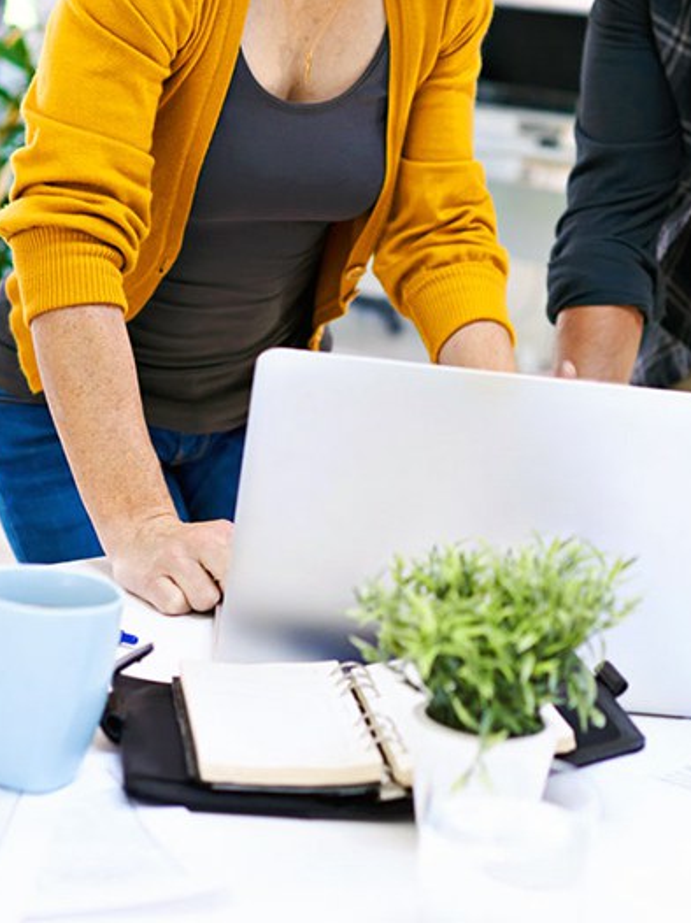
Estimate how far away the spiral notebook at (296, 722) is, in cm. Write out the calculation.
Edge pixels: (179, 721), (412, 733)
Real size ≈ 13.8 cm
Size in the image = sqrt((412 - 179)^2 + (733 - 721)^2) = 233 px
Focal length ≈ 1800 px
Depth = focal length * real size / size in the image = 1800 * 13.8 / 233 = 106.6 cm
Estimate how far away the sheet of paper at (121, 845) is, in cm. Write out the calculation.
Edge pixels: (28, 893), (219, 891)
Real size ≈ 9.9 cm
Size in the image = sqrt((219 - 28)^2 + (893 - 891)^2) = 191 px
Depth = focal length * real size / size in the image = 1800 * 9.9 / 191 = 93.3 cm
